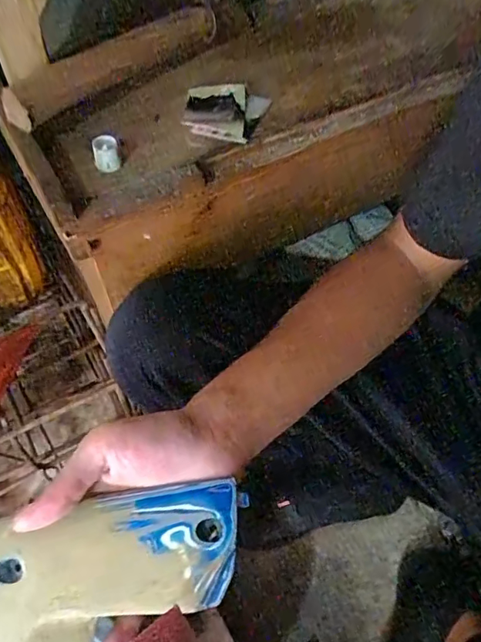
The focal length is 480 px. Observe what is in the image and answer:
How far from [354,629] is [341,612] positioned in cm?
2.4

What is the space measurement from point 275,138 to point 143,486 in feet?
0.873

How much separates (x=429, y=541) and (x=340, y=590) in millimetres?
143

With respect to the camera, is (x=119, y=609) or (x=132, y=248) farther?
(x=132, y=248)

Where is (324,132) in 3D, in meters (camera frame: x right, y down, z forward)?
(0.065, -0.146, 0.393)

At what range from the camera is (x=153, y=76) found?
42.8 centimetres

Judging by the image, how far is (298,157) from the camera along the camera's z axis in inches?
15.61

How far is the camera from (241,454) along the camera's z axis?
0.290 m

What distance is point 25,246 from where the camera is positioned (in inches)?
20.35

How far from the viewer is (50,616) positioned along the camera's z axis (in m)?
0.231

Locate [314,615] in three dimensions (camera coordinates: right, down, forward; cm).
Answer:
(9.8, 38.6, 60.1)

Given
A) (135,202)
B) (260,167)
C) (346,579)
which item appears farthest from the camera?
(346,579)

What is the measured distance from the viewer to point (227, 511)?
264 millimetres

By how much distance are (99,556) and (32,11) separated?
34.7cm

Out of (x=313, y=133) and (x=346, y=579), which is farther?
(x=346, y=579)

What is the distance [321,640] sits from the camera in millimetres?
582

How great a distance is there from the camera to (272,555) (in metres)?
0.636

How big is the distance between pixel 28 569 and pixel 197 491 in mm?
94

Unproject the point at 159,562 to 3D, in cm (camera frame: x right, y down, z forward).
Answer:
(-4.3, 12.8, 24.6)

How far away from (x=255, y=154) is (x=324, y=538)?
520 mm

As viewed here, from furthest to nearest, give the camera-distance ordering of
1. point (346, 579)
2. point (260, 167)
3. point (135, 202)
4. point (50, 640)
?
point (346, 579) → point (260, 167) → point (135, 202) → point (50, 640)

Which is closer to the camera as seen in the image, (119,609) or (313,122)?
(119,609)

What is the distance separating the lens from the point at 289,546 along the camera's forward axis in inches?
25.25
